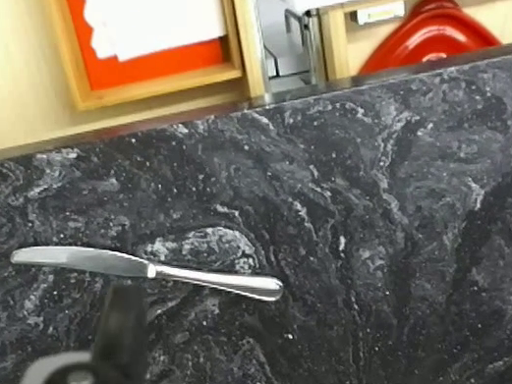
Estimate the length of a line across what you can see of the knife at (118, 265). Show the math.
True size ≈ 22.7 cm
Edge pixels: (16, 250), (282, 290)
Size in the image = sqrt((282 - 16)^2 + (290 - 250)^2) = 269 px
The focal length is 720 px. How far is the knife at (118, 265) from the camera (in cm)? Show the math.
Depth = focal length * true size / size in the image = 720 * 22.7 / 269 = 60.8 cm
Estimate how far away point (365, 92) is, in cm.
56.2
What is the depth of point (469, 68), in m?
0.561
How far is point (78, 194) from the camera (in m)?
0.577
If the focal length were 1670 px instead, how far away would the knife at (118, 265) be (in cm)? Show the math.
Depth = focal length * true size / size in the image = 1670 * 22.7 / 269 = 140.9 cm
